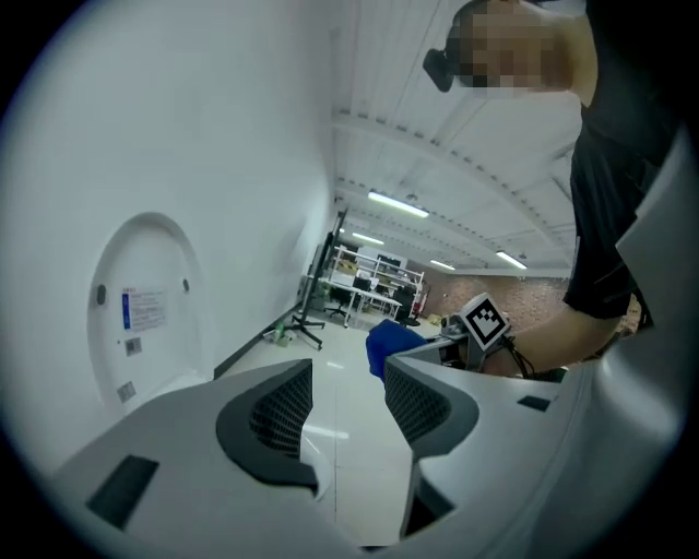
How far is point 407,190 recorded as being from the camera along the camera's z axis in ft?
10.16

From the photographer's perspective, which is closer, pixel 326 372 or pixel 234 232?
pixel 234 232

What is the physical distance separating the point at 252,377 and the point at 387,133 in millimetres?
2526

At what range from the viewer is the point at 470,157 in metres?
1.66

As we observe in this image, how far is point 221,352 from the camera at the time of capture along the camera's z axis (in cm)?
98.2

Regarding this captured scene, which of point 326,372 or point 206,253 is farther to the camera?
point 326,372

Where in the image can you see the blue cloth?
[391,343]

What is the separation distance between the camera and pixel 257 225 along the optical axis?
1.08 metres

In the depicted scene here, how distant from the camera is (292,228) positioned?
1.83 metres

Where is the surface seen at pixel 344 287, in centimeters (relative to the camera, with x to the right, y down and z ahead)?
(-10.9, 19.7, 325.7)

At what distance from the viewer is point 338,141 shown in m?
2.19

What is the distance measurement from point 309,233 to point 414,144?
2.04 metres

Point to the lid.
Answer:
(137, 312)

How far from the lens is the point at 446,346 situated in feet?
0.72

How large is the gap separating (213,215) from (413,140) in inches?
92.84

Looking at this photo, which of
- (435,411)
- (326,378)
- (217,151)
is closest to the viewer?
(435,411)

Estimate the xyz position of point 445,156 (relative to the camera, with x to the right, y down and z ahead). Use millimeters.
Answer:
(1282, -1641, 1749)

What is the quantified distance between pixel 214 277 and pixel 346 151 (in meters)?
2.79

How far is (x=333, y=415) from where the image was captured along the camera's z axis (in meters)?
1.05
